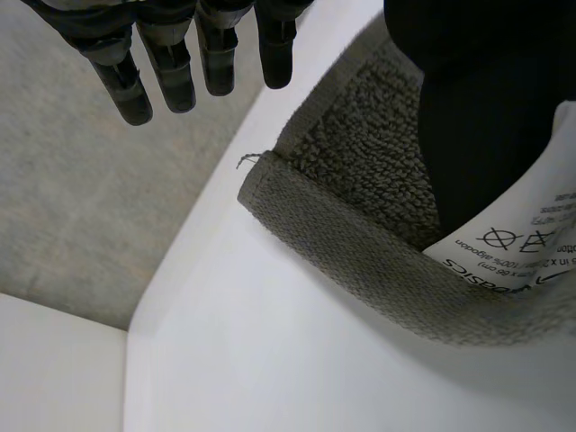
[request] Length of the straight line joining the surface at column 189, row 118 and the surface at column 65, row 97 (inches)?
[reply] Approximately 5.9 in
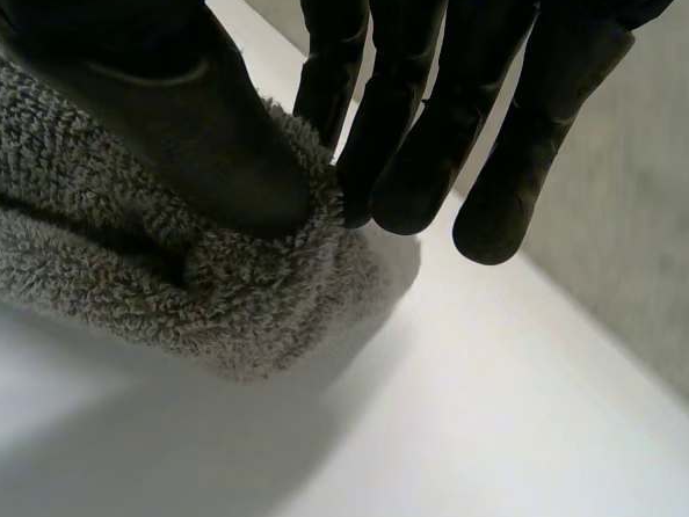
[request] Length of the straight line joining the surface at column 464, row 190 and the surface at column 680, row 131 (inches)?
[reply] Approximately 9.6 in
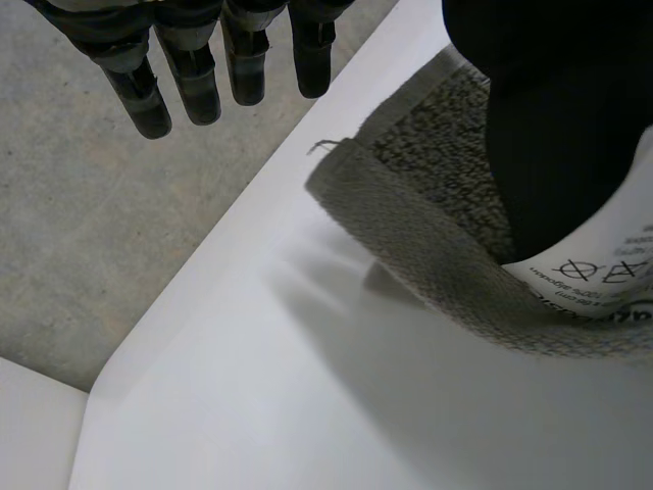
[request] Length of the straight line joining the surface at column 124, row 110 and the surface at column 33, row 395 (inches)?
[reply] Approximately 13.0 in
